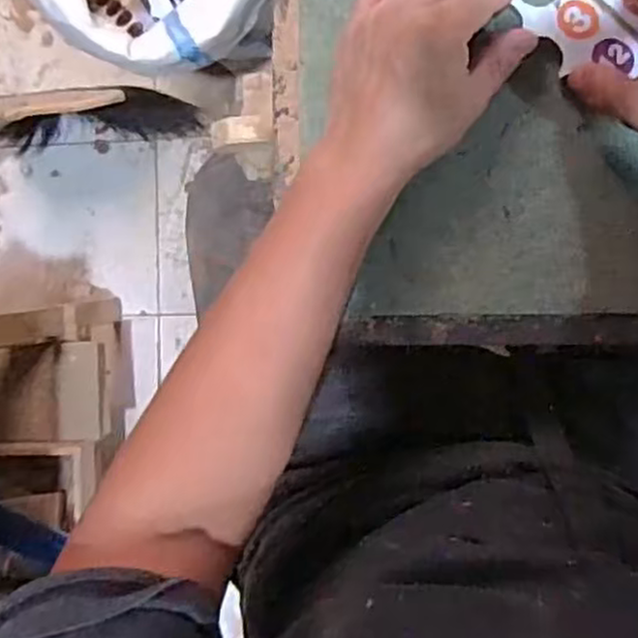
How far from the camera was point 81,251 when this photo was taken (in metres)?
1.26

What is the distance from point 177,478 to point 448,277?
19.4 cm

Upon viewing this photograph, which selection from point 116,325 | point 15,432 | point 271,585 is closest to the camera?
point 271,585

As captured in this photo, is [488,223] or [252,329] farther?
[488,223]

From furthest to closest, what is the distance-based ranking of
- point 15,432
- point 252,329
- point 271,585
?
point 15,432 > point 271,585 > point 252,329

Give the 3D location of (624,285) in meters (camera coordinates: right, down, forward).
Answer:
(0.188, -0.021, 0.416)

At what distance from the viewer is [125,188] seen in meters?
1.23

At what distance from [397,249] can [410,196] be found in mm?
35

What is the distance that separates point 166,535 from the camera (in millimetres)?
381

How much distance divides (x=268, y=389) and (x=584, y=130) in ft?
0.80

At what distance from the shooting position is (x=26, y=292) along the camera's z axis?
129.2cm

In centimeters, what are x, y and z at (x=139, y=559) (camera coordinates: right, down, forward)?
(-8.5, 11.5, 37.5)

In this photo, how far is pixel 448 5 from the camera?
362 mm

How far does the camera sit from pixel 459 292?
0.44 meters

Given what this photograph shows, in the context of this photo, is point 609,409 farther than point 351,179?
Yes

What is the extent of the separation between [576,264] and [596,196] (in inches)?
1.75

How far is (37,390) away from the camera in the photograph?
1.10m

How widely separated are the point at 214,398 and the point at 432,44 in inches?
8.77

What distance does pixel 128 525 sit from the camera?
1.229ft

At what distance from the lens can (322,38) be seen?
44.4 cm

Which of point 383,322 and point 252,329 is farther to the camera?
point 383,322

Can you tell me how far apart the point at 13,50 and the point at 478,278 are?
112.9cm

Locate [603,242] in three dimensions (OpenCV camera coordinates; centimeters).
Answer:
(17.5, -4.7, 41.5)
